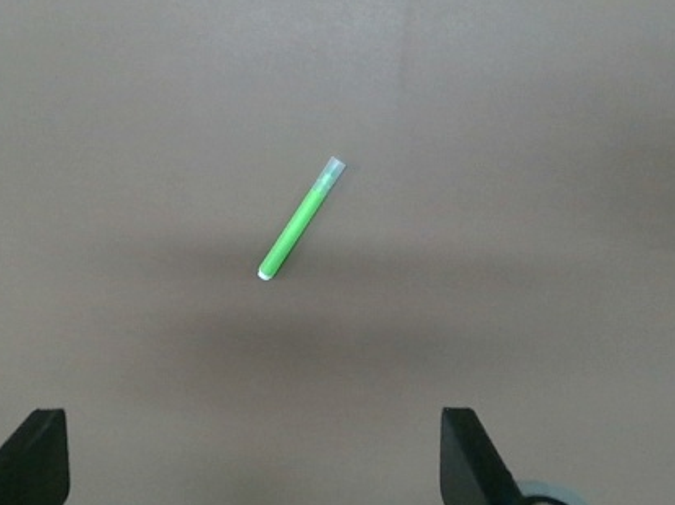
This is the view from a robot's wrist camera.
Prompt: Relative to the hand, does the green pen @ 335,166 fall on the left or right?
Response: Confirmed: right.

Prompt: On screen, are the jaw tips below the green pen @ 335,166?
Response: Yes.

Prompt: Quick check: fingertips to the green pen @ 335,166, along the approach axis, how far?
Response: Close to 41.7 cm.

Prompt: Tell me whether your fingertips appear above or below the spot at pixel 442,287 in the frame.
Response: The fingertips appear below the spot at pixel 442,287 in the frame.

